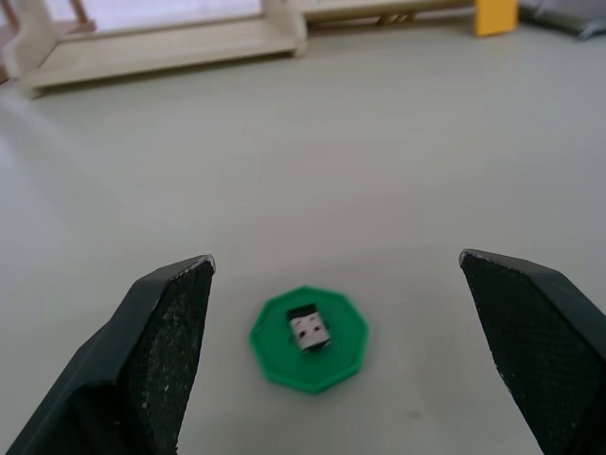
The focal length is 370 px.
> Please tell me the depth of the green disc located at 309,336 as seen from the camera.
15.5 centimeters
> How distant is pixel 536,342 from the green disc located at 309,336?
9.7 centimeters
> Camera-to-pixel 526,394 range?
7.5 centimeters
